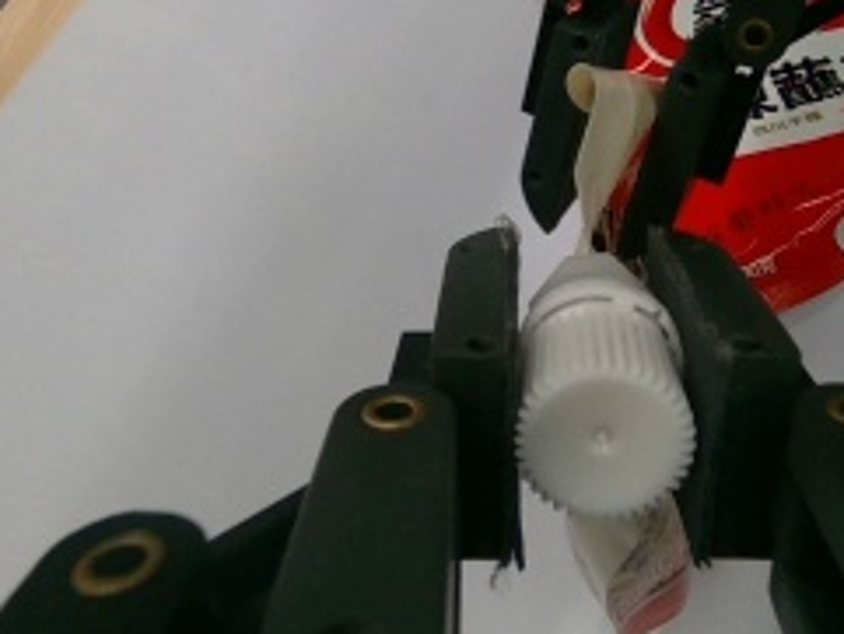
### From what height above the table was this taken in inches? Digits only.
10.3

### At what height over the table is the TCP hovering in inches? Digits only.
6.2

